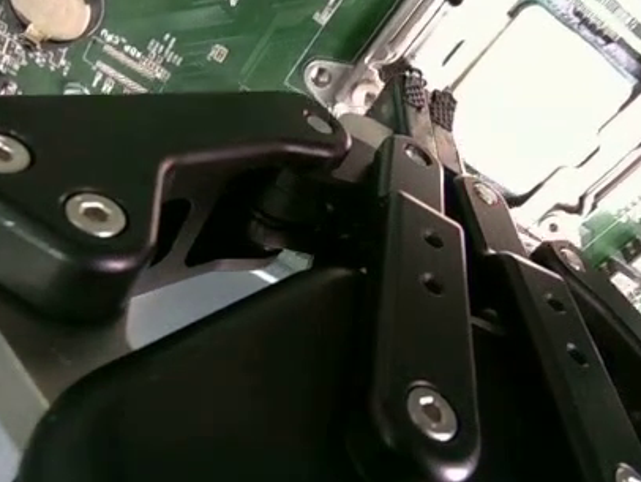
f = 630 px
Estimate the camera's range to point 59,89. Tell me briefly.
From the lens, point 59,89 is about 0.181m away.
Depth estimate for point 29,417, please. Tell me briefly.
The range from the camera to point 29,417 is 0.071m.
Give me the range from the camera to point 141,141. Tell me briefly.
In camera coordinates, point 141,141 has a depth of 0.091m.
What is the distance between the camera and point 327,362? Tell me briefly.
In camera coordinates, point 327,362 has a depth of 0.079m.
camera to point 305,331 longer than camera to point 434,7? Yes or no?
no
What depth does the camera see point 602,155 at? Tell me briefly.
Point 602,155 lies at roughly 0.170m from the camera.
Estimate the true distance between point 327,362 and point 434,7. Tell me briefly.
In the real scene, point 327,362 and point 434,7 are separated by 0.105m, point to point.
